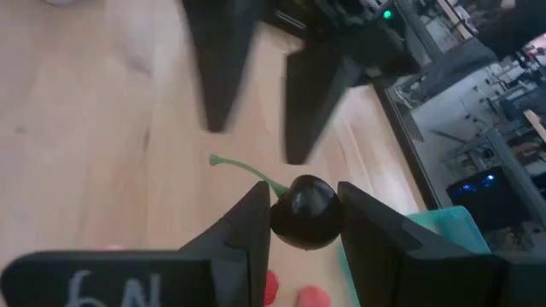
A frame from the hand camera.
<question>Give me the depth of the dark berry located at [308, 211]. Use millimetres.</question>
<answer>94 millimetres.</answer>
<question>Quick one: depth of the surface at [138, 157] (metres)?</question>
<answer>0.247 metres.</answer>
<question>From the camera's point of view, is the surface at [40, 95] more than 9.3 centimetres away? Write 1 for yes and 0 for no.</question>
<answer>1</answer>
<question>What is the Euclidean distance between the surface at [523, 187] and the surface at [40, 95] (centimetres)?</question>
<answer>289.7 centimetres.</answer>
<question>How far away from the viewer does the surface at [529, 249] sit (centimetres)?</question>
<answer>217.5 centimetres.</answer>
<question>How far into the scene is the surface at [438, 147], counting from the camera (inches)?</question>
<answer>125.6 inches.</answer>
